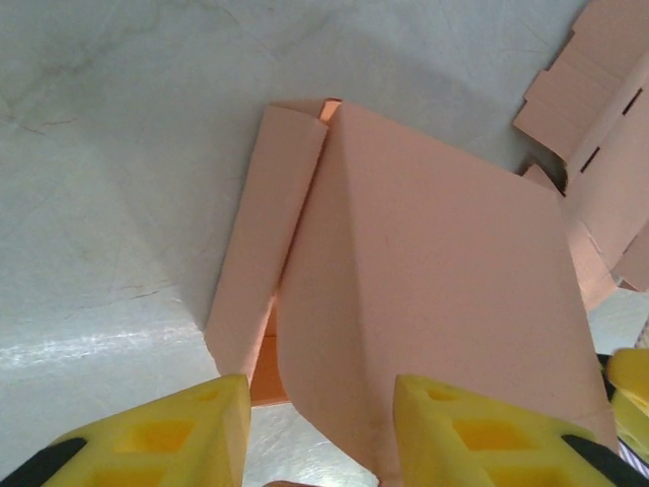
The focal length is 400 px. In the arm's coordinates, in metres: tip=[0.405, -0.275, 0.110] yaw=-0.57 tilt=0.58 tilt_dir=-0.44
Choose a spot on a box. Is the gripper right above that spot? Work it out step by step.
Box: pixel (402, 256)
Going straight down, the gripper lands at: (203, 265)
Error right in the image ≈ 0.038 m
Error up in the image ≈ 0.021 m
Image right, in the arm's axes = (cos(yaw), sin(yaw)) = (cos(-0.57), sin(-0.57)) = (0.842, -0.540)
Image up, in the arm's axes = (-sin(yaw), cos(yaw)) = (0.540, 0.842)
Move = error right × image right + error up × image up = 0.038 × (0.842, -0.540) + 0.021 × (0.540, 0.842) = (0.043, -0.003) m
Goal = tip + move = (0.405, -0.275) + (0.043, -0.003) = (0.448, -0.278) m
Distance to move = √(0.043² + (-0.003)²) = 0.043 m
Lined up (within 0.02 m)? 0.043 ≥ 0.02, so no
